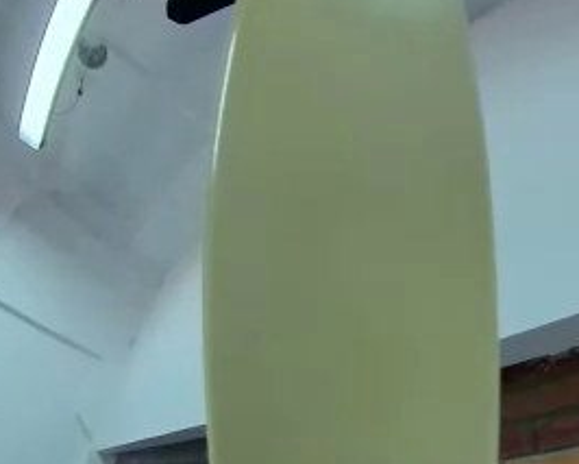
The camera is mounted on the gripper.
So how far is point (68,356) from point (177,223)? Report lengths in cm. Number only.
136.0

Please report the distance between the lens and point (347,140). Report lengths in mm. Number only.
67

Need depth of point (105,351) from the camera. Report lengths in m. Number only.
2.576

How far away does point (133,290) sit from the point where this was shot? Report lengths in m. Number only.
3.042

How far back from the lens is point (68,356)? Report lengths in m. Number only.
2.387

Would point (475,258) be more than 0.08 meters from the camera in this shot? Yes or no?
No.

